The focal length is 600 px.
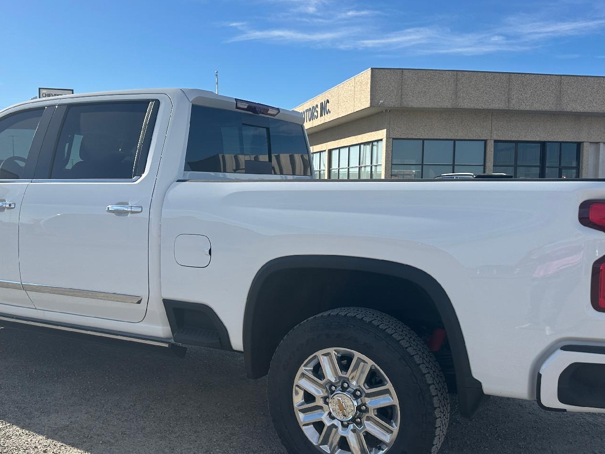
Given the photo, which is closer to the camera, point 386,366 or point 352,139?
point 386,366

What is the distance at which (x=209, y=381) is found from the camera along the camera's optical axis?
4.43 metres

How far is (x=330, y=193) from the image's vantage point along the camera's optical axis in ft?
9.42

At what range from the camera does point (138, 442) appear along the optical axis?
11.1 feet

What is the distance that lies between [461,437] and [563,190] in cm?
183

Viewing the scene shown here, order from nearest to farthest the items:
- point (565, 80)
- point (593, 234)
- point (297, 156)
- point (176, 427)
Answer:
point (593, 234), point (176, 427), point (297, 156), point (565, 80)

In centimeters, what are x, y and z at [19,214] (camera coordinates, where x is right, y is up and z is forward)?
(-184, 8, 380)

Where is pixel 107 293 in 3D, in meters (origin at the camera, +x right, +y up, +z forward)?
(-1.16, -0.40, 3.51)

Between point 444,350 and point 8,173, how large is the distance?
10.1ft

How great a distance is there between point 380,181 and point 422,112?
81.9 ft

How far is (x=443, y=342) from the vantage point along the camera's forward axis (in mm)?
3069

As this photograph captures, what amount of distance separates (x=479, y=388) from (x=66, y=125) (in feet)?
9.84

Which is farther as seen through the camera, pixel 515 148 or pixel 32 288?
pixel 515 148

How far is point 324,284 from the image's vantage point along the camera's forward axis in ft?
10.8

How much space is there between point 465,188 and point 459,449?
1.67 metres

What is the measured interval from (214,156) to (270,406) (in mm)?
1633

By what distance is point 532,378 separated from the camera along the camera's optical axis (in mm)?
2559

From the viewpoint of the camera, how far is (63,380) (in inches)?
171

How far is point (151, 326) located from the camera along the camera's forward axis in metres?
3.46

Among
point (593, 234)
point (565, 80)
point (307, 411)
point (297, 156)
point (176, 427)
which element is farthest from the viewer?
point (565, 80)

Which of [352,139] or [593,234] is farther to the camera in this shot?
[352,139]

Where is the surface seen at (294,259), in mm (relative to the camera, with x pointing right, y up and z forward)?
(-42, -158, 2953)

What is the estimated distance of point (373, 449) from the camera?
288cm
